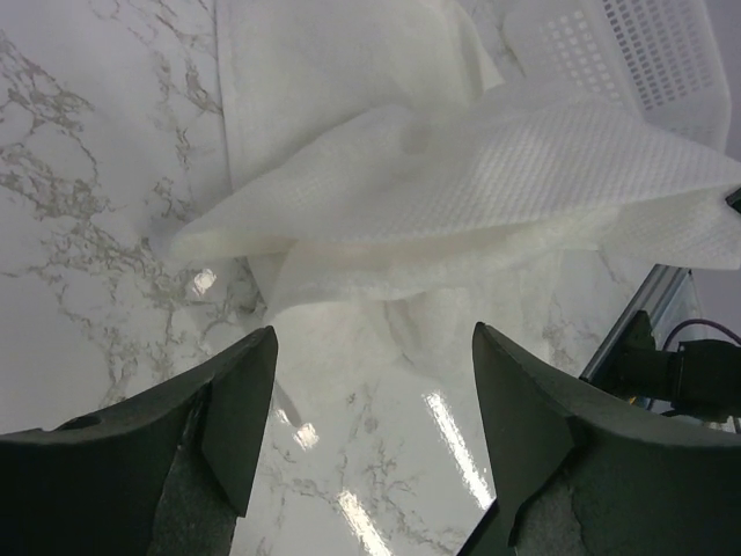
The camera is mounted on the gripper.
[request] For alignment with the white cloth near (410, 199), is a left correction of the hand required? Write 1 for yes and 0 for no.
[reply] 0
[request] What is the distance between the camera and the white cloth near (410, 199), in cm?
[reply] ~24 centimetres
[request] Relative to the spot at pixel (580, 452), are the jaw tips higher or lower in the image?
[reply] higher
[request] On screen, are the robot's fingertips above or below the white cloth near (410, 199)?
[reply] below
